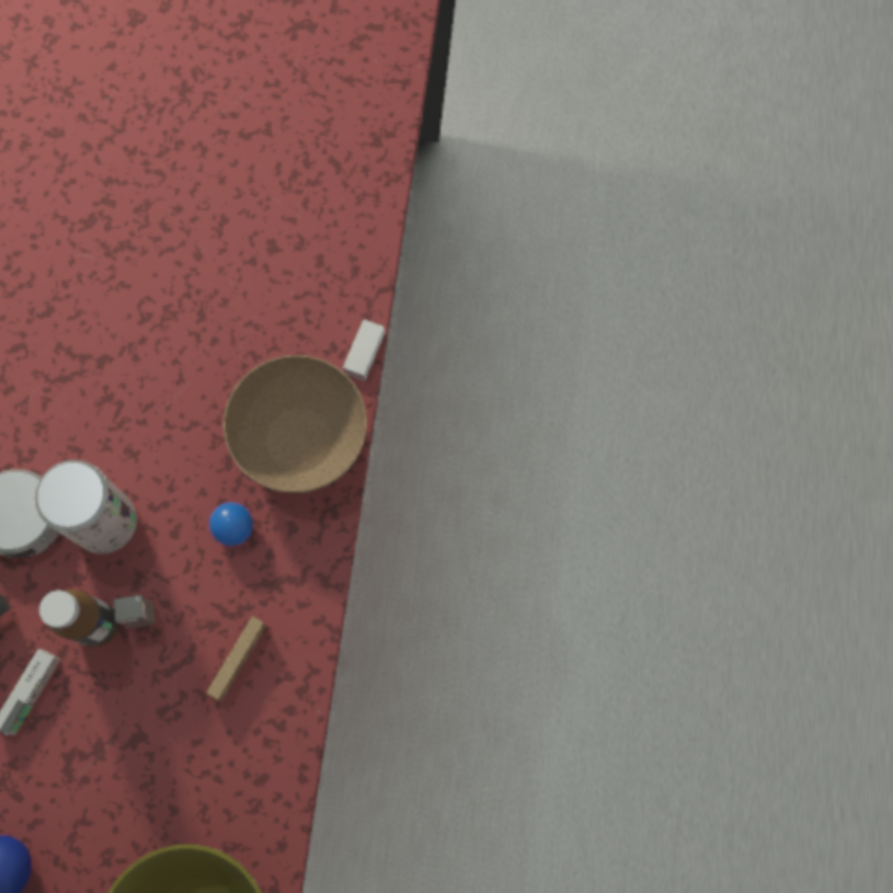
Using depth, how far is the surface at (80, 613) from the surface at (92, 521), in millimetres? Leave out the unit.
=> 80
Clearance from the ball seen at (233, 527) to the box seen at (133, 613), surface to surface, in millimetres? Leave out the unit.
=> 86
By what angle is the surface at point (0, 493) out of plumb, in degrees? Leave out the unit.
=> 90
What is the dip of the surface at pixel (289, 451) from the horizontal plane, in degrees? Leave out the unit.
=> 0
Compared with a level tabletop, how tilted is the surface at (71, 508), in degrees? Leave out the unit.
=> 0
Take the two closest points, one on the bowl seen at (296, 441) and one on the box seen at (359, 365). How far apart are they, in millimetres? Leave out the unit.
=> 31
